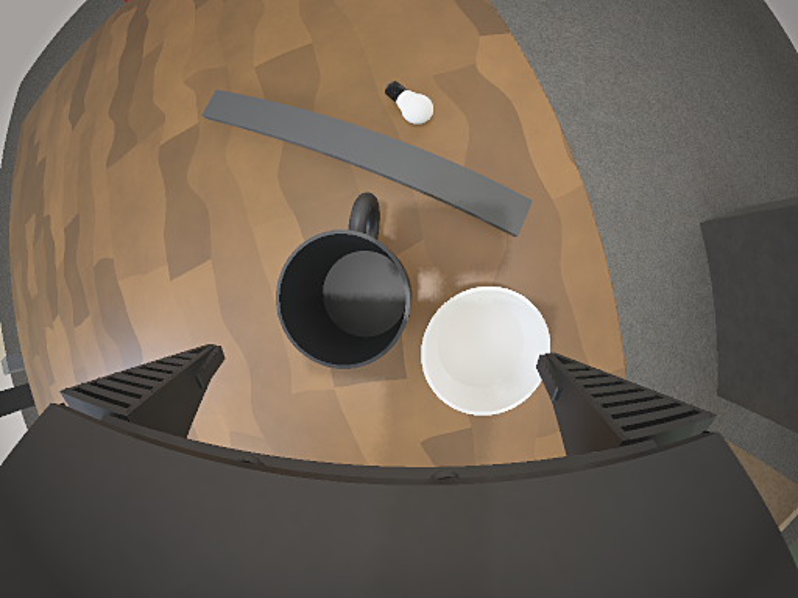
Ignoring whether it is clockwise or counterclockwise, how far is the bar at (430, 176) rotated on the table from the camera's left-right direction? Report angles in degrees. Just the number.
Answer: 25
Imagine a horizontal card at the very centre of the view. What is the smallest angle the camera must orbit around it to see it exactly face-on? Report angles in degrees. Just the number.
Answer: 7
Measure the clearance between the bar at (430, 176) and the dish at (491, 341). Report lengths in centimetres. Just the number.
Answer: 4.1
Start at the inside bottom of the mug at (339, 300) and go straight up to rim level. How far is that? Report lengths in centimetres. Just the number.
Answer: 6.4
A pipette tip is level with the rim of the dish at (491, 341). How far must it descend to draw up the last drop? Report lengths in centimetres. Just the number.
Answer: 2.7
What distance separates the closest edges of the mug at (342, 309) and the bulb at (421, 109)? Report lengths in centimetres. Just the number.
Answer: 7.1
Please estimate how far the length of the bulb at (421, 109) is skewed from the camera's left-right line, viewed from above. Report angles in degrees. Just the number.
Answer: 47
